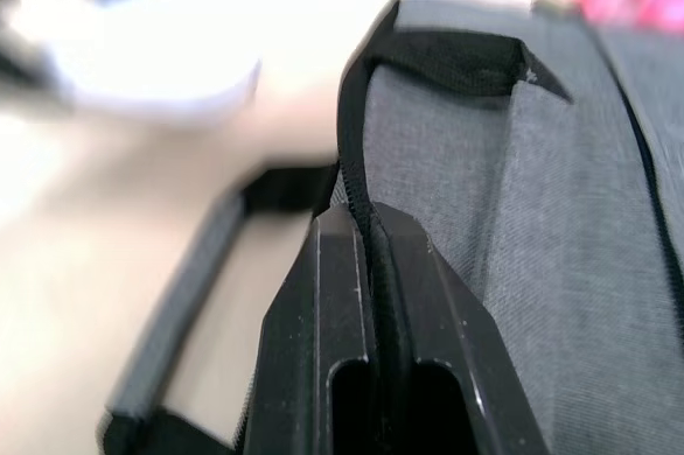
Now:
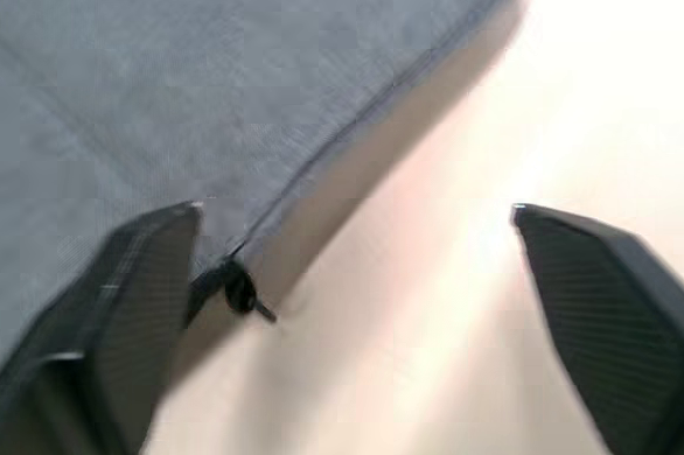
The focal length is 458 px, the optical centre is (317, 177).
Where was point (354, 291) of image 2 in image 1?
out of view
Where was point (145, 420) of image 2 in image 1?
on the gripper
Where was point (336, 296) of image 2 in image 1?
out of view
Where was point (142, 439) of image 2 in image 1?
on the gripper
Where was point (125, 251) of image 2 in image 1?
on the gripper
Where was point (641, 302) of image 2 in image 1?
on the gripper
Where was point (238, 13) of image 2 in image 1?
out of view
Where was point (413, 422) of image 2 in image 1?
out of view
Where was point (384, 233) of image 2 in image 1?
out of view
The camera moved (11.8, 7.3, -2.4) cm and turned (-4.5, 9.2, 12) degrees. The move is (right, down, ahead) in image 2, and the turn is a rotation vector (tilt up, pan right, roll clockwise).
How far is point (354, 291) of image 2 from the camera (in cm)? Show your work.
In image 1: out of view, so can't triangulate
Depth by eye ~ 13.3 cm
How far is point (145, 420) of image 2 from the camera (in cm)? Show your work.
In image 1: it moves with the camera, so can't triangulate
Depth by eye ~ 7.0 cm
